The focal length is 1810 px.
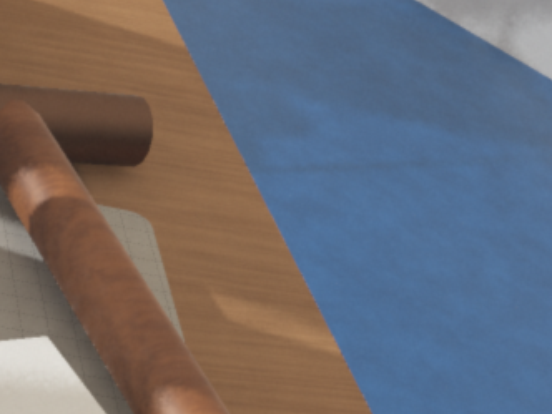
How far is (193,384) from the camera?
0.536 m

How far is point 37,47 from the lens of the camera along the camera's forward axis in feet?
2.434

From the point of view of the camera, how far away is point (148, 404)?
536 millimetres

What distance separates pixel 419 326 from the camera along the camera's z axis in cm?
238.8

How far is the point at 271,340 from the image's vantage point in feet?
2.041

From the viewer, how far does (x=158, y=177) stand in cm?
68.9
